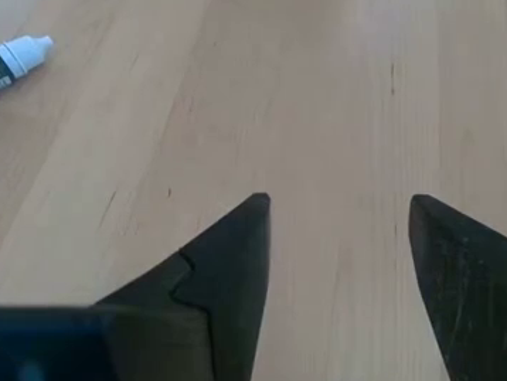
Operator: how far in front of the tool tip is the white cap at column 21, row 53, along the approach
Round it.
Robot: 5in
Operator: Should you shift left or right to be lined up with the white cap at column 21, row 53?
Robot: left
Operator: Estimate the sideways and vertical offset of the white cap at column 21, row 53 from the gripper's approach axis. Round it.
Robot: 6in to the left / 1in up
